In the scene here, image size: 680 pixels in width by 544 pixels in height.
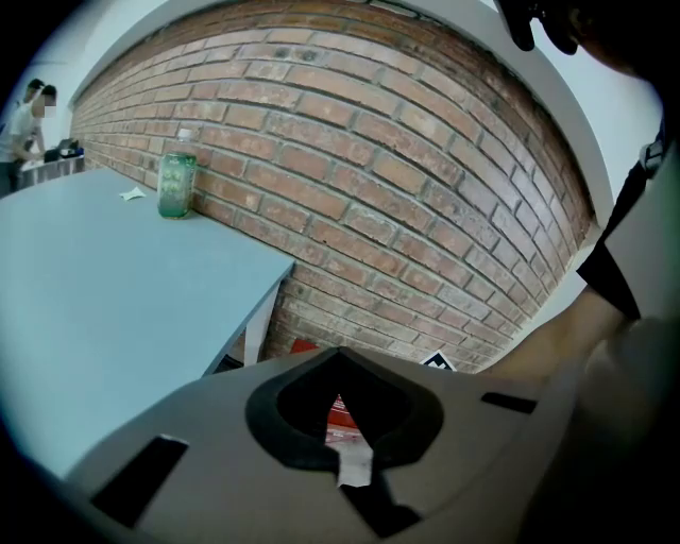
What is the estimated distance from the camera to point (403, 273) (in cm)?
37.7

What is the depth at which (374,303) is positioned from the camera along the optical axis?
0.423m

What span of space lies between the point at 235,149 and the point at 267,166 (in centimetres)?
10.1

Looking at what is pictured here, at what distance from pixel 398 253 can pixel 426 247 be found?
6.7 cm

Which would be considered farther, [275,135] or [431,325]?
[431,325]

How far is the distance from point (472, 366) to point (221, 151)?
1.169m

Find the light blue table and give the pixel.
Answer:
[97,277]

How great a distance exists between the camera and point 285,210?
1.104ft

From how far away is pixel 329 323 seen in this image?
0.470 meters

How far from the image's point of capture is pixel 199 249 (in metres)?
0.253

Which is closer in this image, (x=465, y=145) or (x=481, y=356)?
(x=465, y=145)

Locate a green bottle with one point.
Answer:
[177,184]

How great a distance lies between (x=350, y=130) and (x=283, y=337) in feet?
2.023

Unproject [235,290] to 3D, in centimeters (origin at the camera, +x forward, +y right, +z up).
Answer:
(22.5, -16.5, -3.0)

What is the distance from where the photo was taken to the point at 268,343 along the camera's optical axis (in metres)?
0.552

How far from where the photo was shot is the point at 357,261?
1.231ft

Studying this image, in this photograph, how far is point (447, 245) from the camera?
0.336m

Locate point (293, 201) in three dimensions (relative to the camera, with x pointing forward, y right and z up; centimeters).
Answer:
(32.6, -10.2, 15.3)

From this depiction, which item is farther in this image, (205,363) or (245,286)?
(245,286)
